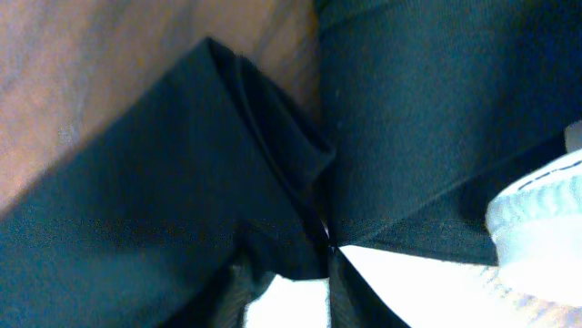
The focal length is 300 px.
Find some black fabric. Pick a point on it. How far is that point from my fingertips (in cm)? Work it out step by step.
Where the fingertips would meet: at (287, 271), depth ≈ 9.5 cm
Black fabric: at (451, 86), depth ≈ 8.5 cm
Forward = object depth - fingertip depth = 8.5 - 9.5 = -1.0 cm
Right of the fingertips ≈ 4.7 cm
Down from the fingertips ≈ -5.7 cm
Total distance = √(forward² + right² + down²) = √((-1.0)² + 4.7² + (-5.7)²) = 7.5 cm
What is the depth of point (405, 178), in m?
0.087
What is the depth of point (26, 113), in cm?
9.4
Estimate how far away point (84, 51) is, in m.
0.091
